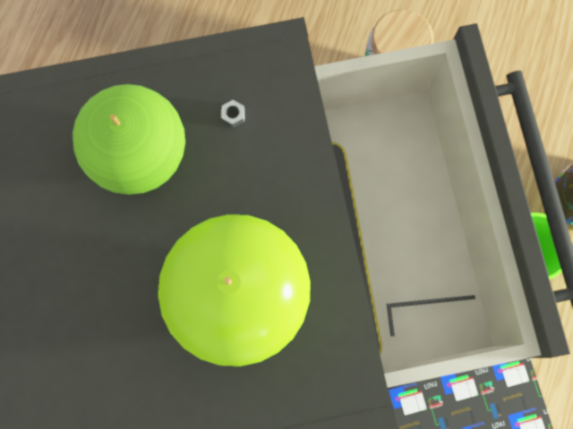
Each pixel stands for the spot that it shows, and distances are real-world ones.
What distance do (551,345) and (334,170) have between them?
0.525 feet

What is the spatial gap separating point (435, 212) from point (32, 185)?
0.271m

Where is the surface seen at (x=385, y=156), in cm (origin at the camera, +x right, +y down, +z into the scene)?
(7.2, -4.2, 51.2)

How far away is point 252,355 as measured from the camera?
1.113 ft

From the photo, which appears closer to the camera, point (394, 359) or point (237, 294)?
point (237, 294)

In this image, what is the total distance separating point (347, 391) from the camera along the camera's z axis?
386 mm

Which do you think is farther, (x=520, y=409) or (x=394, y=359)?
(x=520, y=409)

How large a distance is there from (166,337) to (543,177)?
26.3cm

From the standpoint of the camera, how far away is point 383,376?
0.387 meters

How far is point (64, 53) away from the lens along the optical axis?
0.864 metres

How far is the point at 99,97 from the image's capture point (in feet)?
1.211

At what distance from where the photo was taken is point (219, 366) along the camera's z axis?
1.276 feet

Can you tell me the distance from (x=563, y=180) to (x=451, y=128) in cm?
37.0

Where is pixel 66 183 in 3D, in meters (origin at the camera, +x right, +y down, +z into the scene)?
(-0.128, -0.018, 0.411)

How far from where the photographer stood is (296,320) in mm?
344

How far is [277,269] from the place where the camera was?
33.4cm

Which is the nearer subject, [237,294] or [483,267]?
[237,294]
